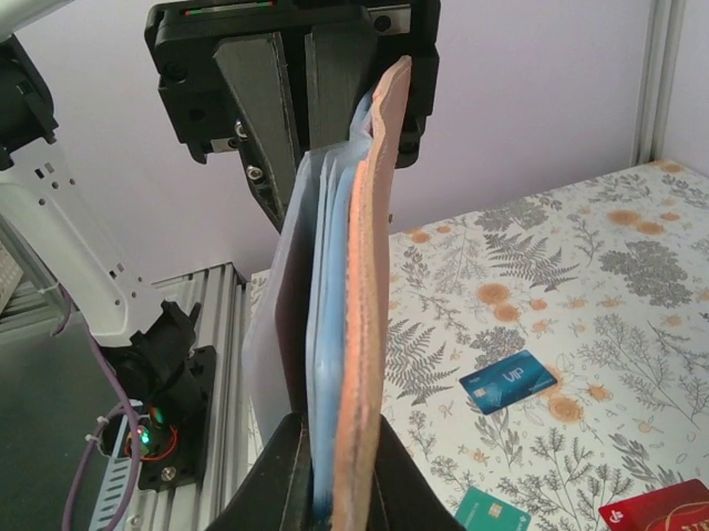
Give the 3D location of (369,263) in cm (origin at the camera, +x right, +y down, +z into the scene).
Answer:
(0.2, 0.0, 7.6)

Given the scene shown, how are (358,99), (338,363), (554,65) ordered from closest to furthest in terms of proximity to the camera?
(338,363)
(358,99)
(554,65)

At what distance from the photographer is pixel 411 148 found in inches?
7.74

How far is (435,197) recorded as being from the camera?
80.9cm

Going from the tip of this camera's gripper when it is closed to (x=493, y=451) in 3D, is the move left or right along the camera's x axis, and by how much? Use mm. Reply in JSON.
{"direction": "right", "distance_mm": 132}

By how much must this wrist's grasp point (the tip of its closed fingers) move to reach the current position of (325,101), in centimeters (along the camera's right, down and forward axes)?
(-0.6, -8.3, 4.4)

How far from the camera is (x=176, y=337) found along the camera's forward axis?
488 mm

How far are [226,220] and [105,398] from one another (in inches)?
12.77

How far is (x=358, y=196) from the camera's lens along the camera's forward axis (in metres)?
0.082

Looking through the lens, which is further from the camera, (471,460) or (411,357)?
(411,357)

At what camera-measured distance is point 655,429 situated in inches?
17.01

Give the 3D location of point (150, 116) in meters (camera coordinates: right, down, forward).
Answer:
(-0.293, -0.213, 0.664)

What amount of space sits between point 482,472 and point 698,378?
0.228 meters

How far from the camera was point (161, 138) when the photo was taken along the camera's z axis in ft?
2.244

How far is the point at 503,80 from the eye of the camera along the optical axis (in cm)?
72.1

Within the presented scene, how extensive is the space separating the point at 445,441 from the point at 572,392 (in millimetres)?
136

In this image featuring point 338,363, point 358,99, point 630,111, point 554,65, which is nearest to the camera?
point 338,363

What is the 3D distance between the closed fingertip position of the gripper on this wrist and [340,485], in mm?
30

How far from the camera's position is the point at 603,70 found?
74.1 centimetres

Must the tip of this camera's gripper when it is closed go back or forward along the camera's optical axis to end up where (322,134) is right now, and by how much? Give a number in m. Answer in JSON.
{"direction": "forward", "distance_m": 0.042}

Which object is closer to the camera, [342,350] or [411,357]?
[342,350]

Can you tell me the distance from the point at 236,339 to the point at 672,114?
0.748 metres

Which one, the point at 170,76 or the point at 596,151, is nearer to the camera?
the point at 170,76

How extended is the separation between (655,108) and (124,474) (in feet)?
2.982

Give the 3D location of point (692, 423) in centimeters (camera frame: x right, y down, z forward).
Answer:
(29.8, 13.9, 43.0)

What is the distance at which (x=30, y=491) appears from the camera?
1.670ft

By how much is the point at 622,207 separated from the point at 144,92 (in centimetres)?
70.3
